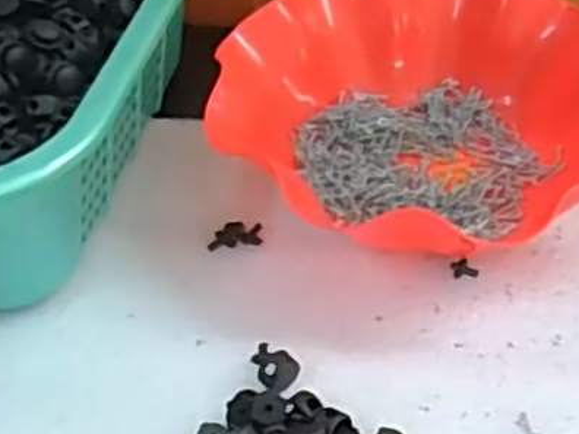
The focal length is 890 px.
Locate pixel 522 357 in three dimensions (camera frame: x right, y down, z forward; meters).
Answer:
(0.108, 0.065, 0.407)

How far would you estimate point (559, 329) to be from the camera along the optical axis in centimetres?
41.7

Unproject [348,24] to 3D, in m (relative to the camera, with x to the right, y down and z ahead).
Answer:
(0.036, -0.117, 0.540)

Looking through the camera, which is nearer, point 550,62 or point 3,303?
point 3,303

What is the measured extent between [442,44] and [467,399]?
0.239 meters

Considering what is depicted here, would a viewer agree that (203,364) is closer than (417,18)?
Yes

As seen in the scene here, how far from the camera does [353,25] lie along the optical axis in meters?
0.541

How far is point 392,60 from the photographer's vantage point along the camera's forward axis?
21.68 inches

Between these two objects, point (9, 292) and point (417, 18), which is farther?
point (417, 18)

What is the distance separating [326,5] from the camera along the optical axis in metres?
0.534

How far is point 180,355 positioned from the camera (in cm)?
42.3

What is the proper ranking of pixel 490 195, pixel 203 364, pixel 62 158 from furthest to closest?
pixel 490 195, pixel 203 364, pixel 62 158

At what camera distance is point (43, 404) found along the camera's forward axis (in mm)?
410

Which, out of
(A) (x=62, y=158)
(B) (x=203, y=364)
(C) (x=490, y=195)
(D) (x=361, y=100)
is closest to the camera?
(A) (x=62, y=158)

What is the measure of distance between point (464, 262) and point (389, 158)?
8.9 cm

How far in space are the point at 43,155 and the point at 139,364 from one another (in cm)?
10.8

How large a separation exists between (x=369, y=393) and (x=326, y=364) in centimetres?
2.5

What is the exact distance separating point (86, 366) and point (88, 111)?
116 millimetres

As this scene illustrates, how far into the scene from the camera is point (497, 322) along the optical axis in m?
0.422

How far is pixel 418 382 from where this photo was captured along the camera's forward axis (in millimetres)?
401

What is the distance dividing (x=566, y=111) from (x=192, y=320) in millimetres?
239

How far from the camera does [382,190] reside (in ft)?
1.574

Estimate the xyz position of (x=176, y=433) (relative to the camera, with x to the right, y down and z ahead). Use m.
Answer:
(-0.047, 0.091, 0.392)
